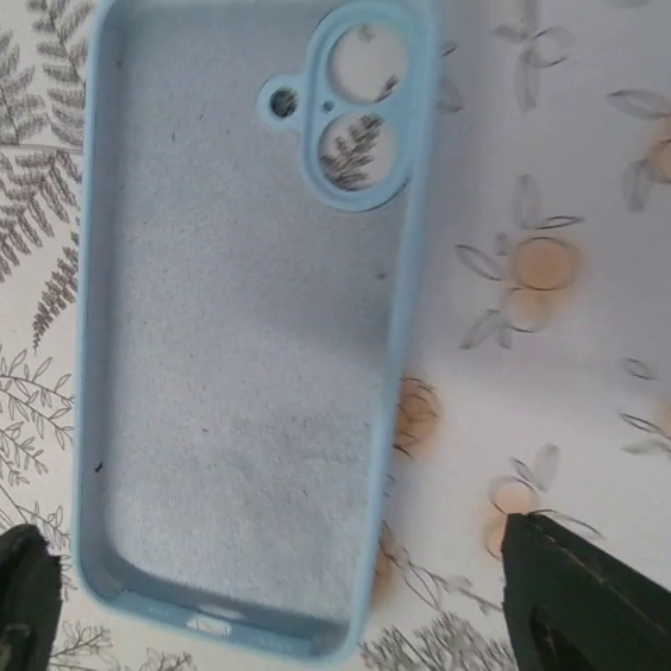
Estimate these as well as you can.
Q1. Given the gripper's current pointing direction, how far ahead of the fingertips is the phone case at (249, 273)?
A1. About 62 mm.

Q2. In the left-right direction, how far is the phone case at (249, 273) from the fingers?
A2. 9 mm to the left.

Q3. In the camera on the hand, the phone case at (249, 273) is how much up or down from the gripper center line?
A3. 26 mm up.

